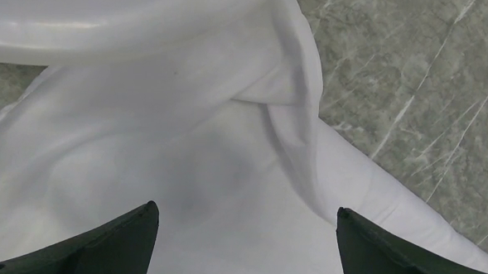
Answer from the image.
Find: distance between gripper tips and the white cloth near (205, 128).
Approx. 11.5 cm.

